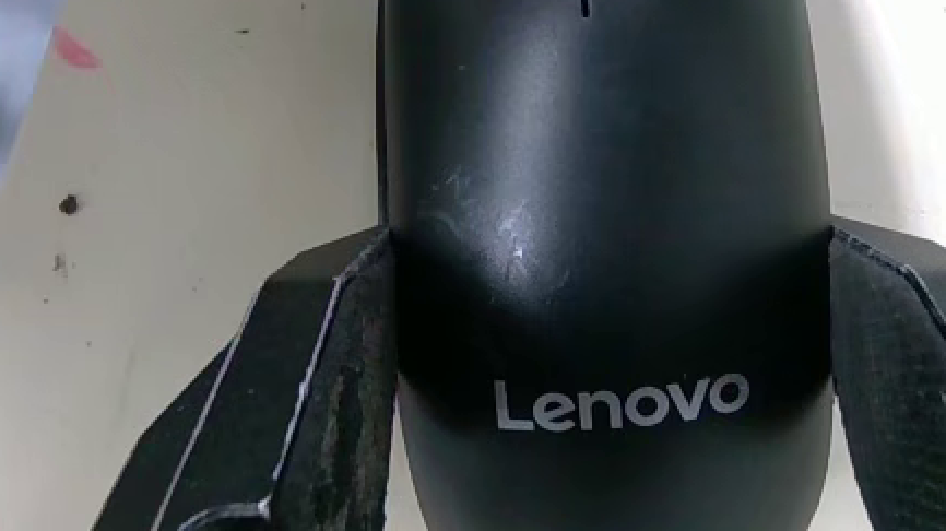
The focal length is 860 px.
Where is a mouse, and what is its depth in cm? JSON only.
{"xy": [601, 138], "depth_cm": 8.9}
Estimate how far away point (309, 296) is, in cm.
7.5
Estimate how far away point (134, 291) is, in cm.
13.3
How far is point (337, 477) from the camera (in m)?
0.067
